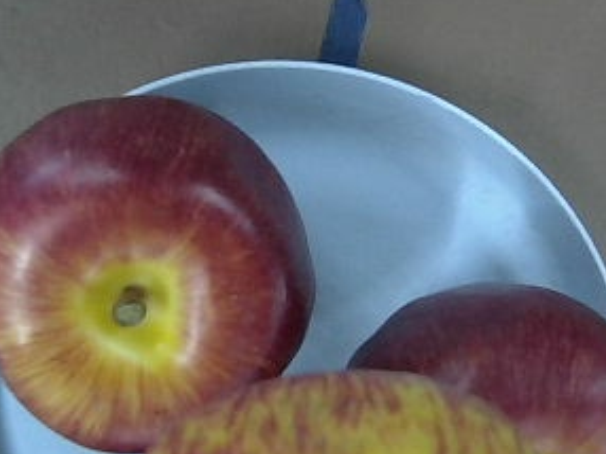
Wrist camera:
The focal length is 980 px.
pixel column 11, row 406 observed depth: 26.9cm
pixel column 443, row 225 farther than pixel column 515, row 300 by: 4.2cm
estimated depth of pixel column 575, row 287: 25.5cm
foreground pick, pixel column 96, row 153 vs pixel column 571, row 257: pixel column 96, row 153
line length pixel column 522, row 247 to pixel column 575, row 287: 1.7cm
